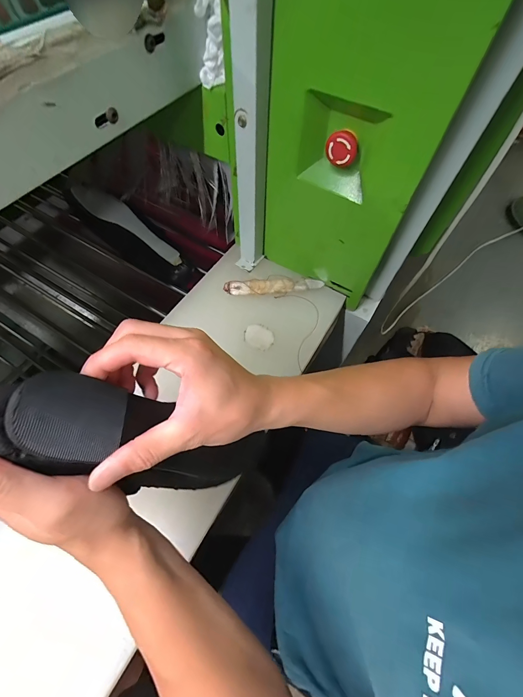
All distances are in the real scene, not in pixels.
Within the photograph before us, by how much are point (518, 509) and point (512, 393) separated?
11.6 cm

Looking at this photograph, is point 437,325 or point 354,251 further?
point 437,325

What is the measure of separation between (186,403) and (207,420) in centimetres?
2.0

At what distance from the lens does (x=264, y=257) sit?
0.571 meters

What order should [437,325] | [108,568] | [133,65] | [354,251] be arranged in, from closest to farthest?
[108,568], [133,65], [354,251], [437,325]

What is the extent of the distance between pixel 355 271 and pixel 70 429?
43.8 centimetres

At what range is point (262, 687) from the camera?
0.782ft

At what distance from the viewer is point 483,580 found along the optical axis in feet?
0.583

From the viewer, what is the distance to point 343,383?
0.315 metres

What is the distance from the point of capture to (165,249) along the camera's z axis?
0.588m

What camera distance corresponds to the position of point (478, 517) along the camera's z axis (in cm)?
20.4

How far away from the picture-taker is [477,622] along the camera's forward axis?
0.551ft

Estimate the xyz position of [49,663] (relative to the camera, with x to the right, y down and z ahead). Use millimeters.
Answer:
(-224, 332, 319)

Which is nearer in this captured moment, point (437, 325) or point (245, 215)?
point (245, 215)

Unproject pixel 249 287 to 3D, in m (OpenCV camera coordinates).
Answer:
(-0.020, -0.105, 0.523)

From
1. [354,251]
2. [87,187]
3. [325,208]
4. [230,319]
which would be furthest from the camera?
[87,187]

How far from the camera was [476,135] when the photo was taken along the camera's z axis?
0.314 meters

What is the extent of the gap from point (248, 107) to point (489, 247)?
1824 mm

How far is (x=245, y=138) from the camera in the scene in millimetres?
378

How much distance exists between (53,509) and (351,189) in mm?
440

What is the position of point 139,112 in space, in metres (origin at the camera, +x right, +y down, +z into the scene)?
(-0.131, -0.254, 0.327)

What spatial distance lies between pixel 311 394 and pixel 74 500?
0.198 metres

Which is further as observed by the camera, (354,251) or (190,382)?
(354,251)
